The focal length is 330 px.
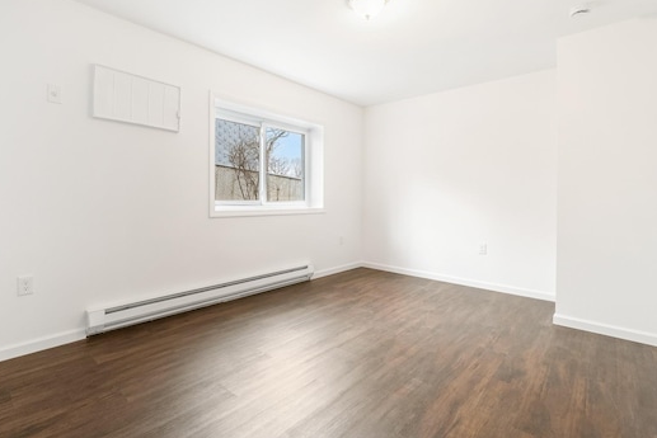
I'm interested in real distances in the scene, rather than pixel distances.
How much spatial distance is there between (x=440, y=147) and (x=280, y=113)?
82.6 inches

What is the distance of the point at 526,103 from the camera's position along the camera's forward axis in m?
3.65

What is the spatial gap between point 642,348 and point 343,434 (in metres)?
2.40

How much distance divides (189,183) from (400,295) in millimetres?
2477

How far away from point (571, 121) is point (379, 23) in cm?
178

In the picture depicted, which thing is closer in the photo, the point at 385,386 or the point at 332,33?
the point at 385,386

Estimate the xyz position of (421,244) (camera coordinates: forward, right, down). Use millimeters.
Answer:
(4523, 1227, 326)

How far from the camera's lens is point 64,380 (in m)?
1.81

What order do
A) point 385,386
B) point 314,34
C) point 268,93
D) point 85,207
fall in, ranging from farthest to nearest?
point 268,93 > point 314,34 > point 85,207 > point 385,386

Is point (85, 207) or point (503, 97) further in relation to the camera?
point (503, 97)

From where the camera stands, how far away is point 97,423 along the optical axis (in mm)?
1479

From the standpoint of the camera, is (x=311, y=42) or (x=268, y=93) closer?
(x=311, y=42)

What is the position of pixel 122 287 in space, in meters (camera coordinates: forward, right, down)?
(2.54, -1.66, 0.54)

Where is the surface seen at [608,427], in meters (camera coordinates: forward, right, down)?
(1.65, 1.27, 0.95)

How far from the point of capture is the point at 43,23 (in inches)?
79.9

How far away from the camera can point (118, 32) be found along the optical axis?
2393mm

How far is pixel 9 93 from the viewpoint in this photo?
6.30 feet

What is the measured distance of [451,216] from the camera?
4.25 metres

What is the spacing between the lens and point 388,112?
4750 mm

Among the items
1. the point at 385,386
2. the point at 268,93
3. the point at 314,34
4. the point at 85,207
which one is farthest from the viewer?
the point at 268,93

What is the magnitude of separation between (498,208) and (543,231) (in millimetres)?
480

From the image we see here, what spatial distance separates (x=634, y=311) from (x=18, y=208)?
4438 millimetres

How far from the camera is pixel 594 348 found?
2516 mm
